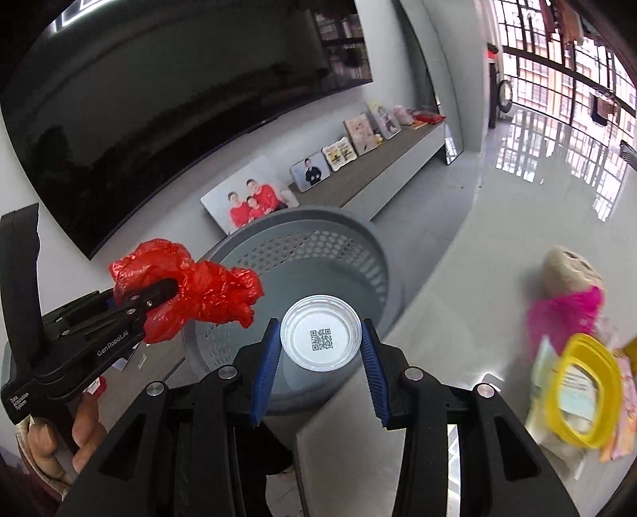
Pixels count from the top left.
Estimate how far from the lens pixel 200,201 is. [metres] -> Pixel 200,201 appears at a camera distance of 0.73 metres.
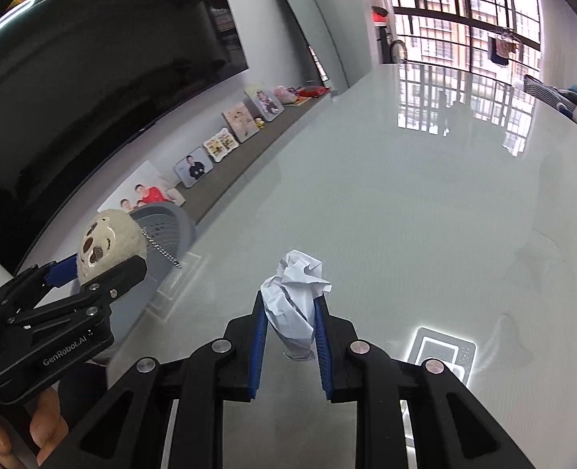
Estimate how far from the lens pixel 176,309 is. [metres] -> Pixel 176,309 appears at a camera distance of 0.19 metres.
